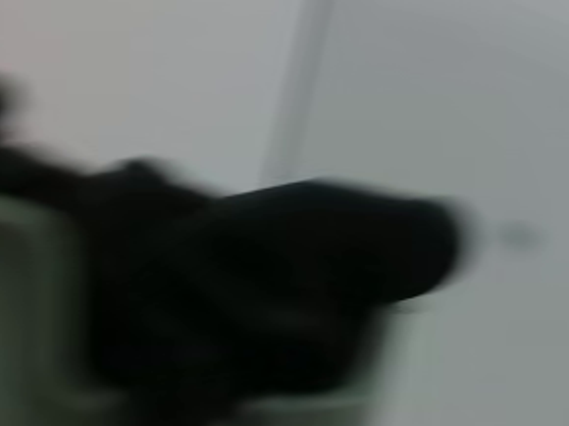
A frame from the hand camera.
<question>Pick the farther one: the point at (550, 248) or the point at (50, 220).
(A) the point at (50, 220) (B) the point at (550, 248)</question>
<answer>B</answer>
<question>Between the point at (456, 389) and the point at (165, 373), which is further from where the shot was taken?
(A) the point at (165, 373) (B) the point at (456, 389)</question>
<answer>B</answer>
<question>I'd like to know which is nearer the camera: the point at (250, 375) or the point at (342, 126).
(A) the point at (342, 126) (B) the point at (250, 375)</question>
<answer>B</answer>
<question>What distance is there between the point at (550, 248) and the point at (165, 373)?
(A) 129.4 cm (B) 64.5 cm</question>
<answer>B</answer>
